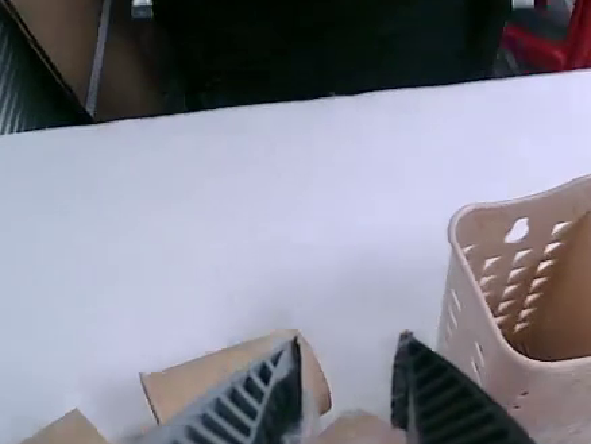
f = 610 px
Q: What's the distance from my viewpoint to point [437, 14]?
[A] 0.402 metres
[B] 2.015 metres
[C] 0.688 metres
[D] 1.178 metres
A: C
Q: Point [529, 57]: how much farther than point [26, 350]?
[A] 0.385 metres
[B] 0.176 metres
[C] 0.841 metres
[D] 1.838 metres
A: C
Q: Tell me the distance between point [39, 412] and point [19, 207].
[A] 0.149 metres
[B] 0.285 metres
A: A
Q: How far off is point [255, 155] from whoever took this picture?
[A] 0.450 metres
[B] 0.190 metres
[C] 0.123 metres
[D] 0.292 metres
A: A
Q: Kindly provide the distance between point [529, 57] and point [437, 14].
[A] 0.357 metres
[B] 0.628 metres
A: B
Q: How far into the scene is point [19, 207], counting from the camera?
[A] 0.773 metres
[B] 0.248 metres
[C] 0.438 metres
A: C
